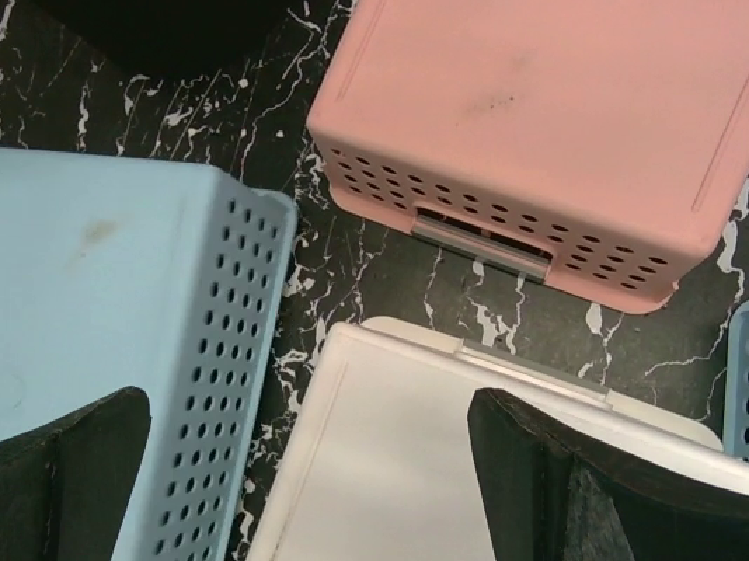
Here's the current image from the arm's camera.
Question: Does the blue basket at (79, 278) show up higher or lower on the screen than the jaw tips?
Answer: The blue basket at (79, 278) is higher in the frame.

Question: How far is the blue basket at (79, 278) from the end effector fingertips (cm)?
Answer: Distance from the claw tips to the blue basket at (79, 278) is estimated at 19 cm.

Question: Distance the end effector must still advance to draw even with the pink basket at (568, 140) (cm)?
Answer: Along where the gripper points, the separation between its tips and the pink basket at (568, 140) is 13 cm.

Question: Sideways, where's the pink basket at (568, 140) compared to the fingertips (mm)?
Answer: With respect to the gripper tips, the lateral displacement of the pink basket at (568, 140) is 110 mm to the right.

